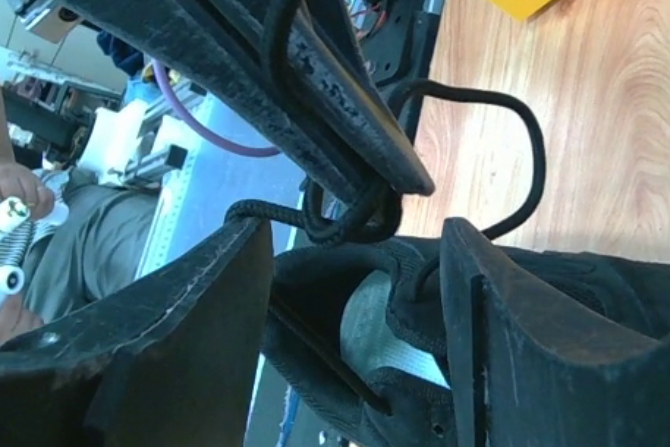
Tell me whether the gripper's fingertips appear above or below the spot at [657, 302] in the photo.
above
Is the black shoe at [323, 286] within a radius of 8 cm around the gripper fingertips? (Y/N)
N
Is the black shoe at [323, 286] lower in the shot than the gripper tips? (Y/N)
Y
